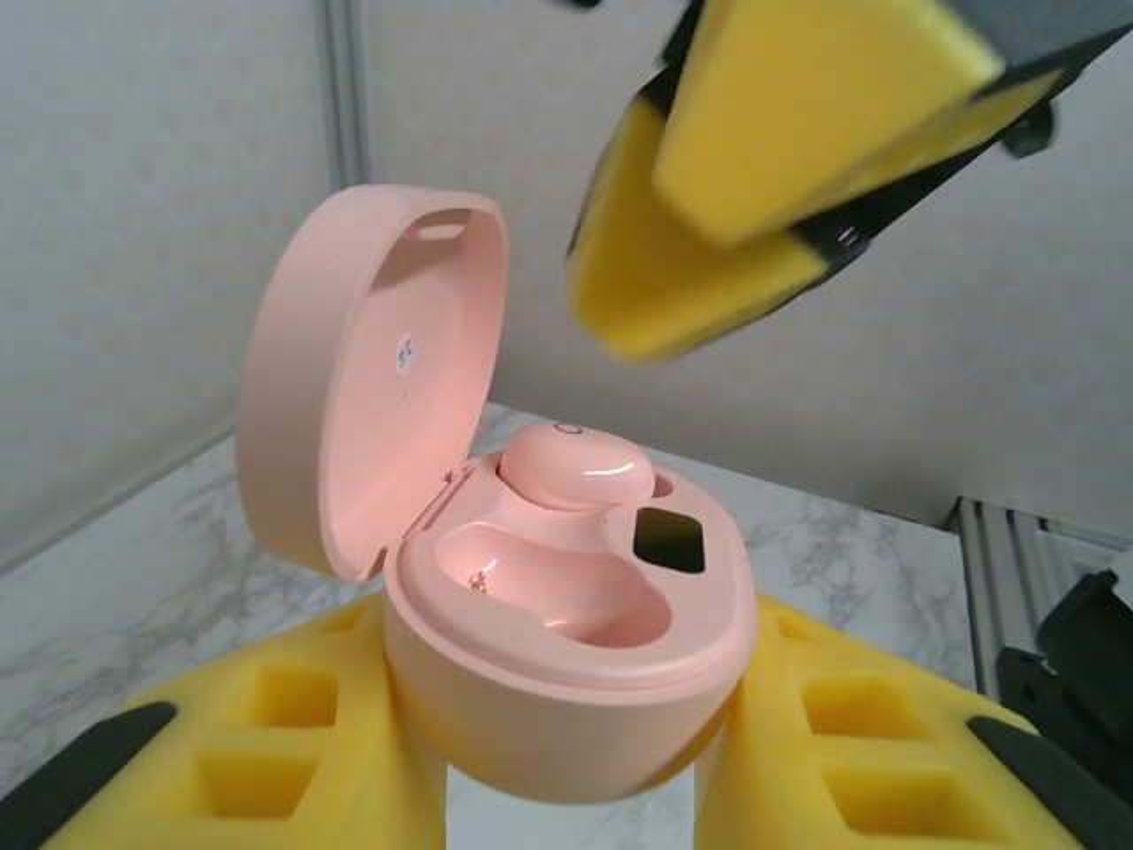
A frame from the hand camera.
In the photo, does the peach-pink earbud lie right or left of the lid? right
With respect to the camera, is the peach-pink charging case seen at (572, 682) moved farther or closer when it's brought to the peach-pink earbud? farther
How should the lid seen at (376, 337) be displaced, using the camera's left/right, up/down and forward/back directions, so that it sits where the peach-pink charging case seen at (572, 682) is? right 2.2cm, down 3.1cm and back 2.3cm
In the displayed image, does the peach-pink earbud lie down or up relative to the peach-pink charging case seen at (572, 682)? up
